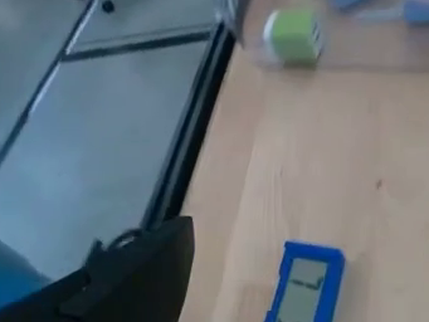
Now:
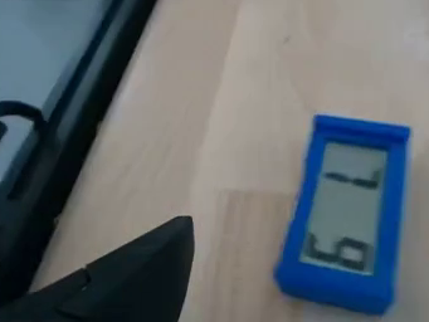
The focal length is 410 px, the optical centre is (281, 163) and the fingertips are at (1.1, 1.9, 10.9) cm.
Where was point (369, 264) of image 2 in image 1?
out of view
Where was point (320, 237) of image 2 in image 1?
[283, 321]
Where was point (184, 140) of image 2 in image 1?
[219, 246]
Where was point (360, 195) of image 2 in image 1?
[308, 294]
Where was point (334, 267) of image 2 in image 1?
out of view
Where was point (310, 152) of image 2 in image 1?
[282, 266]
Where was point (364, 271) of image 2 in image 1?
out of view
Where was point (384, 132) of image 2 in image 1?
[325, 253]
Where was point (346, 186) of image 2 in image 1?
[301, 288]
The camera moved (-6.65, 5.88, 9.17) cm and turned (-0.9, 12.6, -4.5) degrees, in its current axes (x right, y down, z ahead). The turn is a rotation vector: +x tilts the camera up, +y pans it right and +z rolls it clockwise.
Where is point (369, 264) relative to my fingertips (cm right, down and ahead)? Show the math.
In image 1: out of view, so can't triangulate
Depth by eye ≈ 12.3 cm
Right of the camera = (x − centre x) × depth ÷ focal length = (369 − 281) × 12.3 ÷ 410 = 2.6 cm
Down from the camera = (y − centre y) × depth ÷ focal length = (264 − 163) × 12.3 ÷ 410 = 3.0 cm
From the fingertips = (right, down, depth) − fingertips = (2.6, 3.0, 12.3) − (1.1, 1.9, 10.9) = (1.5, 1.1, 1.4) cm
If I closed now, would that point be between the fingertips? maybe
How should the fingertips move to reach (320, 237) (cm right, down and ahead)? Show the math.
In image 1: (283, 321)
Lens distortion: small
Corrected for the turn = (283, 321) rotated by (0.9, -12.6, 4.5) degrees = (179, 314)
Shift in x = 179 − 320 = -141 px
Pixels from centre = 179 − 281 = -102 px
Depth = (focal length × move right − pixels from centre × move ahead) ÷ shift = (410 × (-6.65) − (-102) × 9.17) ÷ (-141) = (-2726.5 − (-935.34)) ÷ (-141) = -1791.16 ÷ (-141) = 12.7 cm
Right of the camera = (x − centre x) × depth ÷ focal length = (320 − 281) × 12.7 ÷ 410 = 1.2 cm
Down from the camera = (y − centre y) × depth ÷ focal length = (237 − 163) × 12.7 ÷ 410 = 2.3 cm
From the fingertips = (right, down, depth) − fingertips = (1.2, 2.3, 12.7) − (1.1, 1.9, 10.9) = (0.1, 0.4, 1.8) cm
If I closed now, would that point be between the fingertips? no
